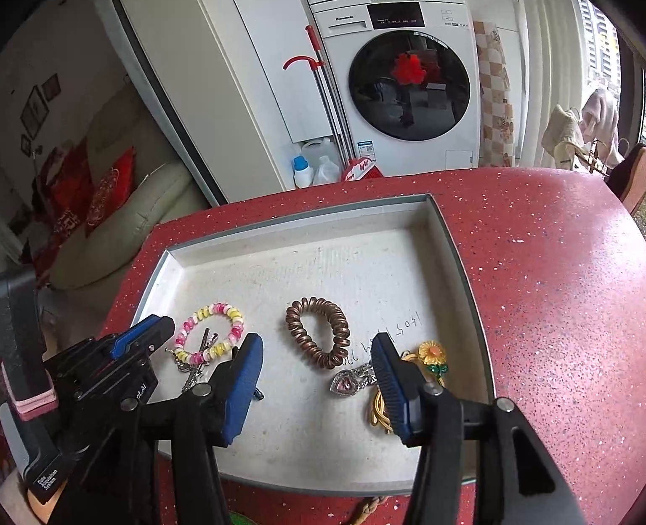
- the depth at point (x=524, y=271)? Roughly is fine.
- 17 centimetres
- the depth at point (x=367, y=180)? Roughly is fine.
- 30 centimetres
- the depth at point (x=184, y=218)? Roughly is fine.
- 38 centimetres
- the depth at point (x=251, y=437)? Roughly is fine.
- 14 centimetres
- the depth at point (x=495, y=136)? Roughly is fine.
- 91 centimetres
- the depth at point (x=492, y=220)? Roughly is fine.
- 21 centimetres
